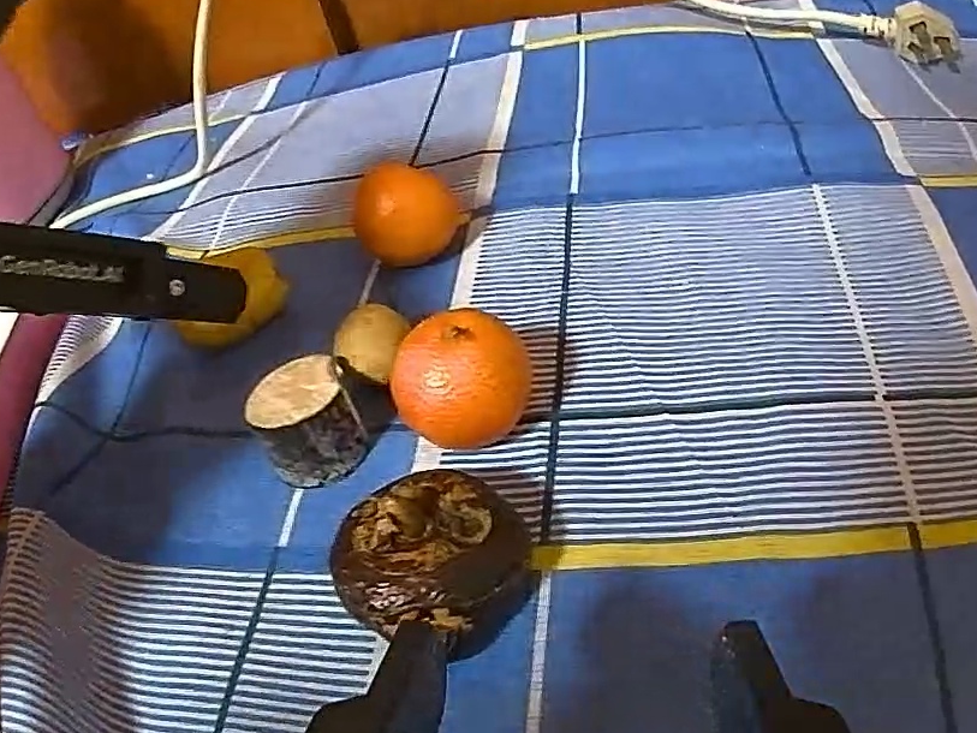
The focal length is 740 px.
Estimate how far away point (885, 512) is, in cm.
17.5
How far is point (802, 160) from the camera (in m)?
0.273
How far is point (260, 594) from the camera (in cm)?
18.8
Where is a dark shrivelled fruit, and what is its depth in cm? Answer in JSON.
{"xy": [429, 550], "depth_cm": 16.2}
